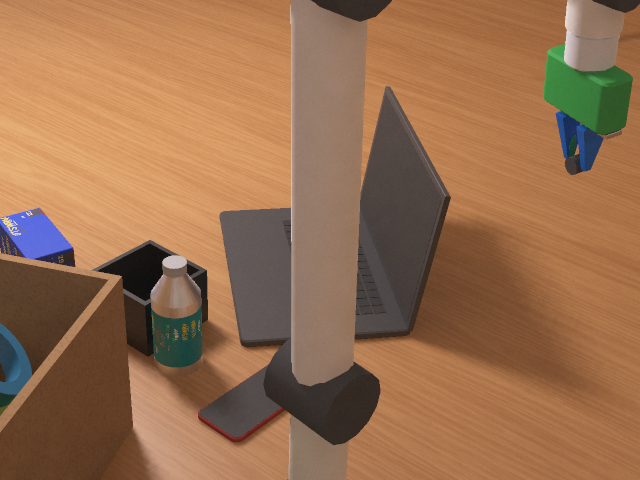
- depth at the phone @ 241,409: 1.27 meters
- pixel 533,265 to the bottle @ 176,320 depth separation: 0.31 meters
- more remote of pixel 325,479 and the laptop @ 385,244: the laptop @ 385,244
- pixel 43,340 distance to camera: 1.20 meters
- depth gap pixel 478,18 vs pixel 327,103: 1.71 meters
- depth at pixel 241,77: 2.16 meters
